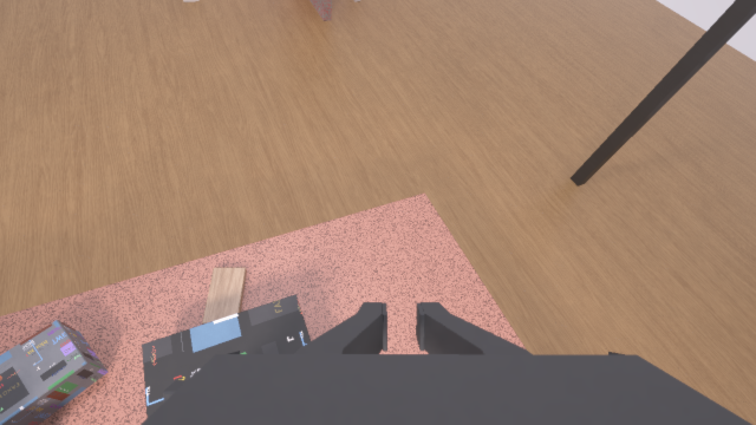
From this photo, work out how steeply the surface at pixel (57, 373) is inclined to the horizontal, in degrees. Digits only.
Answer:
1
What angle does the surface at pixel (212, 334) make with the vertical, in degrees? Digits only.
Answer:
90
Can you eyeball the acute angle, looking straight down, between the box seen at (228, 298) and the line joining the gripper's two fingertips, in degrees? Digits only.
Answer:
85
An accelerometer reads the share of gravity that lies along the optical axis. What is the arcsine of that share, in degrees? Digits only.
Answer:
54
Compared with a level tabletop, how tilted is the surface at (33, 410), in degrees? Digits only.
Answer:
89
